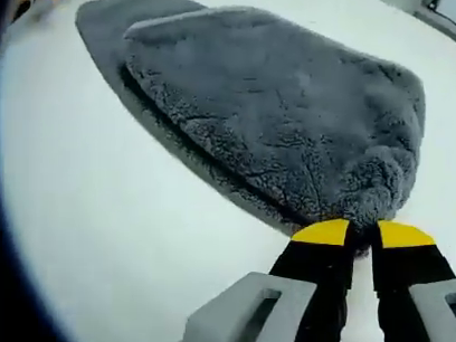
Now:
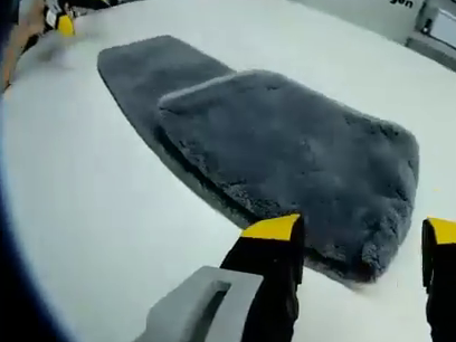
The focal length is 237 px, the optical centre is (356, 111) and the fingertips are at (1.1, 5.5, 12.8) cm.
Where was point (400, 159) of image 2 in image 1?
[404, 102]
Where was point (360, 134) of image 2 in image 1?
[355, 72]
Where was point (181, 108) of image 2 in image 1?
[147, 37]
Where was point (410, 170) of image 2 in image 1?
[415, 115]
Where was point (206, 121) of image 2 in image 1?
[173, 51]
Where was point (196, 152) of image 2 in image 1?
[155, 83]
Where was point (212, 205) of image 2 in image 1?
[167, 146]
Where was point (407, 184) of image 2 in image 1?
[411, 132]
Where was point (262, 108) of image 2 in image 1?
[243, 42]
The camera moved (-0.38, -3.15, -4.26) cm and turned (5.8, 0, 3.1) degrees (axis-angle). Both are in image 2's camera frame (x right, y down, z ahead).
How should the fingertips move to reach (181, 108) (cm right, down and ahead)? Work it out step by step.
Same point in image 1: (147, 37)
Lens distortion: too large to triangulate
Estimated depth ~ 17.0 cm
Right of the camera ~ -15.8 cm
Down from the camera ~ -0.3 cm
From the fingertips = (right, down, depth) - fingertips = (-15.8, -0.3, 17.0) - (1.1, 5.5, 12.8) = (-16.9, -5.8, 4.2) cm
Would the fingertips close on that exact spot? no
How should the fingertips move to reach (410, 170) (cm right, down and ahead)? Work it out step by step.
Same point in image 1: (415, 115)
Lens distortion: too large to triangulate
Estimated depth ~ 21.2 cm
Right of the camera ~ 5.0 cm
Down from the camera ~ 5.5 cm
From the fingertips = (right, down, depth) - fingertips = (5.0, 5.5, 21.2) - (1.1, 5.5, 12.8) = (3.9, 0.0, 8.4) cm
Would the fingertips close on that exact spot? no
